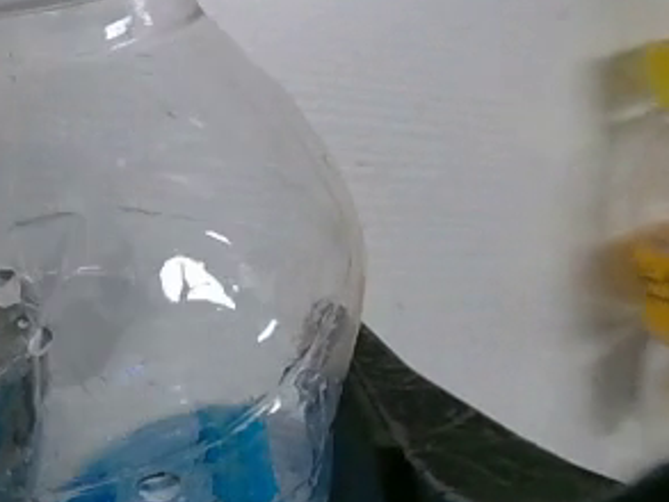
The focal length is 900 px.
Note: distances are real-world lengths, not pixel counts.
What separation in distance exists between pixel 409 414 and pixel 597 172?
20.6cm

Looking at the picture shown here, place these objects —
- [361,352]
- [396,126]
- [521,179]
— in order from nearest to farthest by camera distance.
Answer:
1. [361,352]
2. [396,126]
3. [521,179]

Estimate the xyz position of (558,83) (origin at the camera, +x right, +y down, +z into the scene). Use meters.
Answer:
(0.065, -0.049, 0.270)

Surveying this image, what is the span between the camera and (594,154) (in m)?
0.282

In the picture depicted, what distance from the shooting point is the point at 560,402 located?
29.9cm

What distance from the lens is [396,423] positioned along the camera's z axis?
92 millimetres

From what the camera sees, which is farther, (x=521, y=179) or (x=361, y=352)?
(x=521, y=179)

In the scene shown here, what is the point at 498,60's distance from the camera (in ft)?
0.852

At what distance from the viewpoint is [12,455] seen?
0.106 m

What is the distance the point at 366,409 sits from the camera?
0.316 feet

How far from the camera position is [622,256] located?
29.4cm

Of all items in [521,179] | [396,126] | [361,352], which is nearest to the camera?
[361,352]

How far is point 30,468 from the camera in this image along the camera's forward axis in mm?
106

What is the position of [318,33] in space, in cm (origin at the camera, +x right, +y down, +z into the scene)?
(-0.4, -5.7, 23.4)

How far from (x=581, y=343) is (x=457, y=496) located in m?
0.239

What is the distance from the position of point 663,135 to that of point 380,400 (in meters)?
0.203

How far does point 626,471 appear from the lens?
12.57 inches

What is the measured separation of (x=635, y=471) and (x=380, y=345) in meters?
0.233

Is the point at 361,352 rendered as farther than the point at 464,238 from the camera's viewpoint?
No

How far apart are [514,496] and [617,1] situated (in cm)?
23.3

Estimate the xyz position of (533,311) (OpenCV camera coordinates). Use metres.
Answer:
(0.060, 0.018, 0.286)
